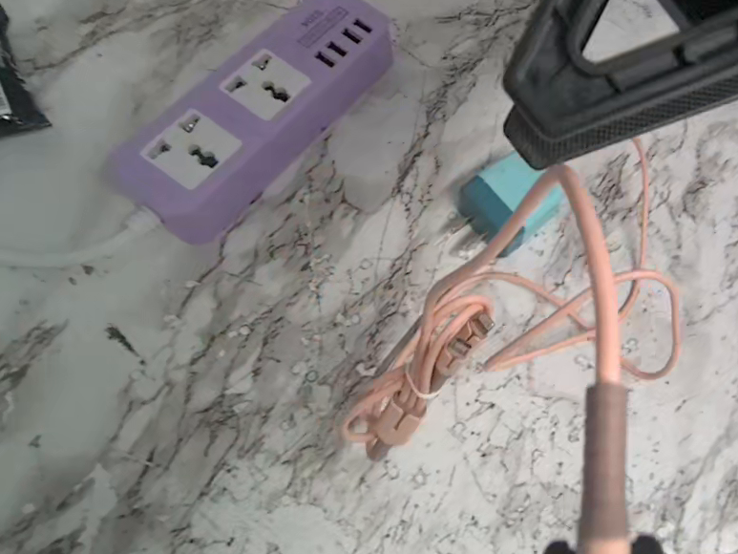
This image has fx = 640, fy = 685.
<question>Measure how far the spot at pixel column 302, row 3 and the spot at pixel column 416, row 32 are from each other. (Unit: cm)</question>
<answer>Approx. 7.2 cm.</answer>
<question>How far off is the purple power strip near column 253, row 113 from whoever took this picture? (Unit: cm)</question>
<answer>Approx. 36.5 cm.</answer>
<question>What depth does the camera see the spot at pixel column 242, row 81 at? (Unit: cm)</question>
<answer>Approx. 37.4 cm.</answer>
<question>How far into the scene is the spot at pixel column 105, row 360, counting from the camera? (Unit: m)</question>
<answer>Approx. 0.355 m.</answer>
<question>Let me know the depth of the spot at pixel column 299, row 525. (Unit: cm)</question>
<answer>Approx. 31.9 cm.</answer>
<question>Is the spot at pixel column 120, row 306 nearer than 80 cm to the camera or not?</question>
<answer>Yes.</answer>
